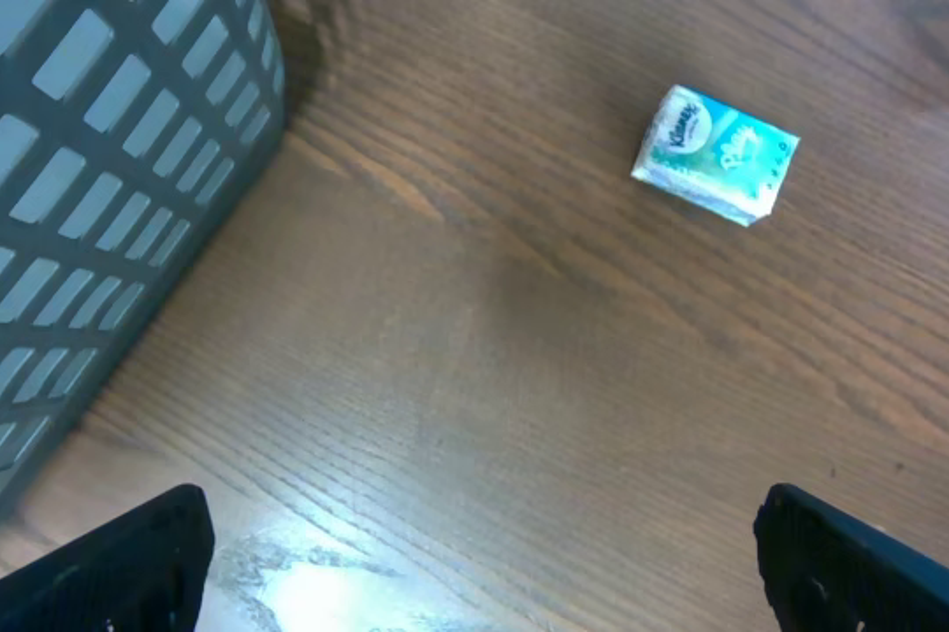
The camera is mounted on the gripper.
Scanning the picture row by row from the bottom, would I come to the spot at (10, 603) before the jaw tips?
Yes
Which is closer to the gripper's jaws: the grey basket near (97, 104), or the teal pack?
The grey basket
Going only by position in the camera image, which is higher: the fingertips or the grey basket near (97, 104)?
The grey basket near (97, 104)
